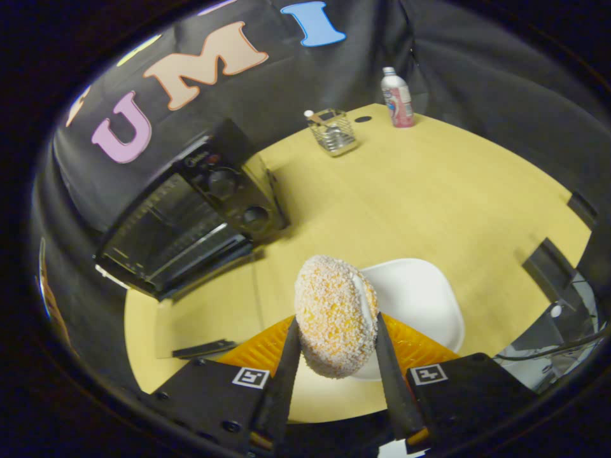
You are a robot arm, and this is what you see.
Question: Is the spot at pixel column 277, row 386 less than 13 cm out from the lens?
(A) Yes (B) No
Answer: (A) Yes

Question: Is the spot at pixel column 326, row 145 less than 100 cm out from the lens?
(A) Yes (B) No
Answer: (A) Yes

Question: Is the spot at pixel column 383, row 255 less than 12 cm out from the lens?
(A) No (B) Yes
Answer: (A) No

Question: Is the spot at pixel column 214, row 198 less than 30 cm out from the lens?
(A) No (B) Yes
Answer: (B) Yes

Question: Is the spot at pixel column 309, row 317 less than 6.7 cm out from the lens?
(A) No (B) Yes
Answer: (A) No

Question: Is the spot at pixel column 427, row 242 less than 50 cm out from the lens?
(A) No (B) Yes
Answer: (B) Yes

